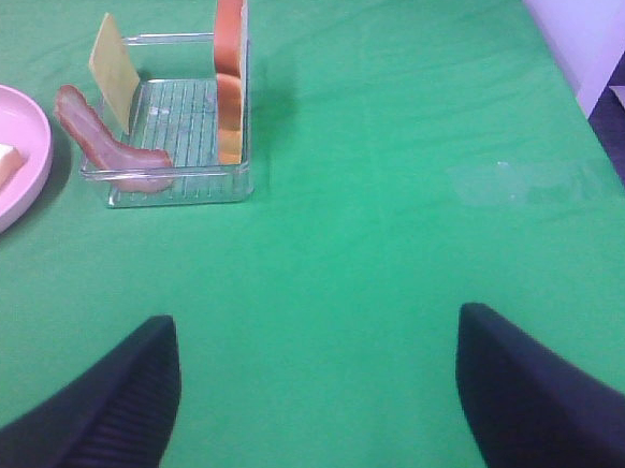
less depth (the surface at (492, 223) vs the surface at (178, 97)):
surface at (492, 223)
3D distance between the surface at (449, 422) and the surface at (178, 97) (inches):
15
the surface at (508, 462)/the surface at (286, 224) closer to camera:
surface at (508, 462)
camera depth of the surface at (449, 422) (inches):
14
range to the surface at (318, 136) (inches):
20
